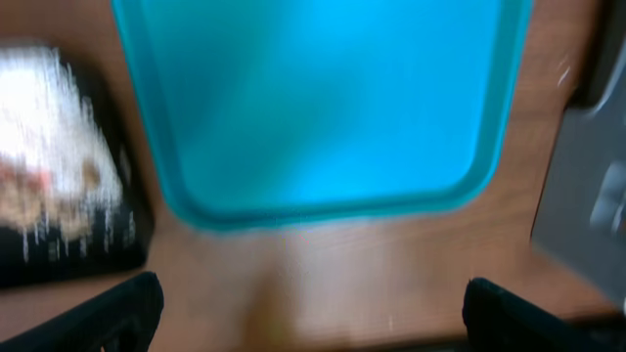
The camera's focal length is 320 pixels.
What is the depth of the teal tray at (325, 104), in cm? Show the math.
True span ≈ 30.2 cm
Opposite edges: (142, 114), (507, 114)
Span in pixels = 507 - 142 = 365 px
Depth = focal length · true span / span in pixels = 320 · 30.2 / 365 = 26.5 cm
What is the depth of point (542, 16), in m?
0.262
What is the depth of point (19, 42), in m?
0.226
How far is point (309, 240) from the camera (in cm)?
32.7
